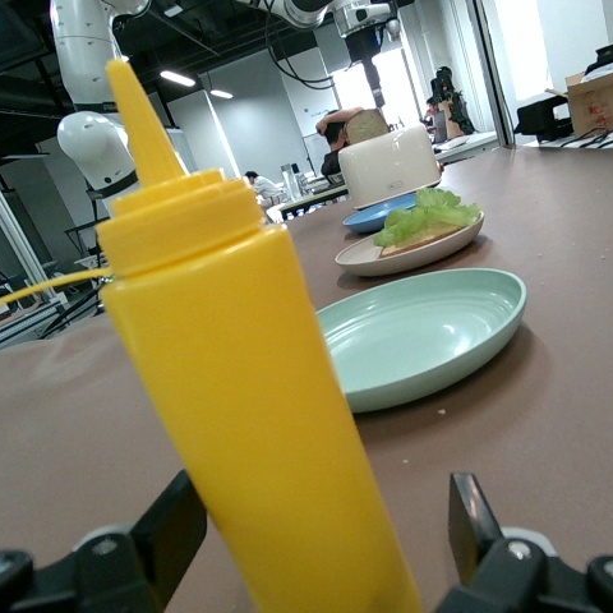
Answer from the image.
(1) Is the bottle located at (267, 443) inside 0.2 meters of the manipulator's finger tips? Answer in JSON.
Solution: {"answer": true}
